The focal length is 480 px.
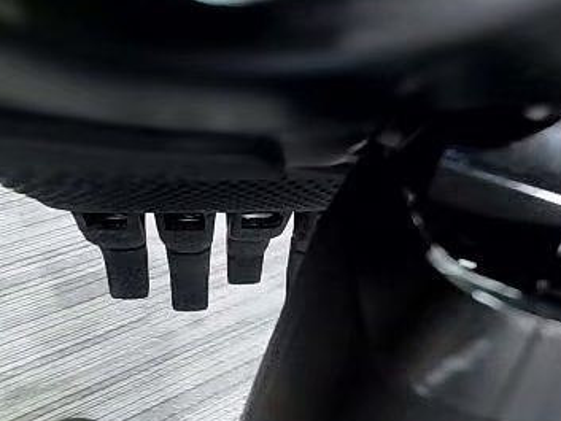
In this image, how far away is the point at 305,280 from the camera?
0.071m

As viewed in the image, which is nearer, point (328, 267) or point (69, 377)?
point (328, 267)

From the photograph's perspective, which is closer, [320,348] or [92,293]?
[320,348]

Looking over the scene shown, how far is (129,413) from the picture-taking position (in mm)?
547

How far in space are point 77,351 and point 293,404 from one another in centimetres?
55.8

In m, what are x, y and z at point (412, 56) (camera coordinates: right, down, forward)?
(0.014, -0.016, 0.055)

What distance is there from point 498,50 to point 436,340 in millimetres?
31

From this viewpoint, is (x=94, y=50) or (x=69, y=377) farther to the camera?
(x=69, y=377)

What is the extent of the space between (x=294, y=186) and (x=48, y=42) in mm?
45

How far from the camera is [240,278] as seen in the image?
0.555 feet

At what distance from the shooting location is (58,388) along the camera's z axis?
1.742 ft

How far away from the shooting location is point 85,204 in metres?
0.091

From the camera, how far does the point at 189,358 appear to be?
59.3 cm

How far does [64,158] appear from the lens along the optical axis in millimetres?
69

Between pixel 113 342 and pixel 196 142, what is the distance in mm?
558

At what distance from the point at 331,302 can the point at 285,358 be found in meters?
0.015

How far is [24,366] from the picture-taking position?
0.526m

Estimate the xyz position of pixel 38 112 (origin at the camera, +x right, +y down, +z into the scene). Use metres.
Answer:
(-0.031, -0.013, 0.060)

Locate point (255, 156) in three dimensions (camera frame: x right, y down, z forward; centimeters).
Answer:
(-0.4, -0.8, 7.0)

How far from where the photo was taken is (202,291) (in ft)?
0.583
